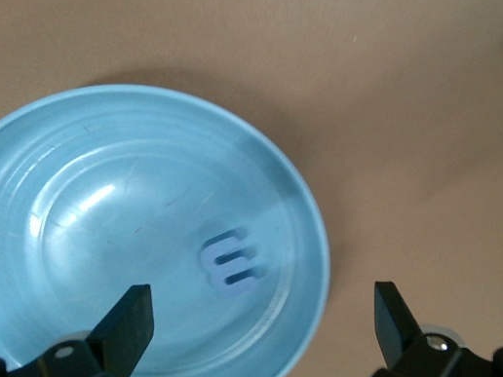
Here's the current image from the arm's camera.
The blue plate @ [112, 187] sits 4.1 inches from the gripper's fingertips.
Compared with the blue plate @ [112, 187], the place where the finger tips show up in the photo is lower.
